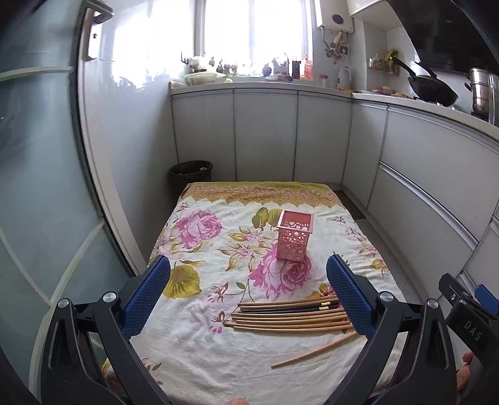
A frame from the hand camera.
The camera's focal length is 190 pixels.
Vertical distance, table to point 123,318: 0.282 m
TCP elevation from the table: 0.254 m
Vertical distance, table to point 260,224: 0.000 m
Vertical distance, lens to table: 0.352 m
